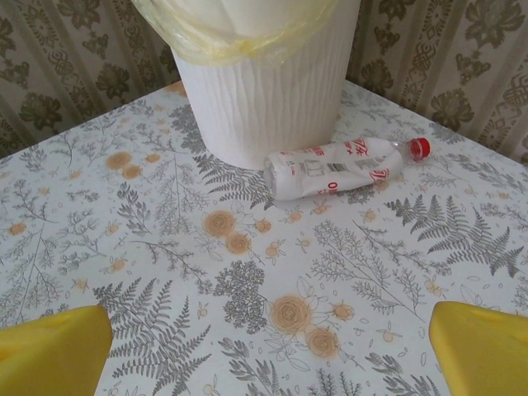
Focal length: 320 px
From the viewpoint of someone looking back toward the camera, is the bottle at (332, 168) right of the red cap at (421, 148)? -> yes
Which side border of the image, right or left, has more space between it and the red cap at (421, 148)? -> left
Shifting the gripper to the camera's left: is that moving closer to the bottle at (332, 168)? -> no
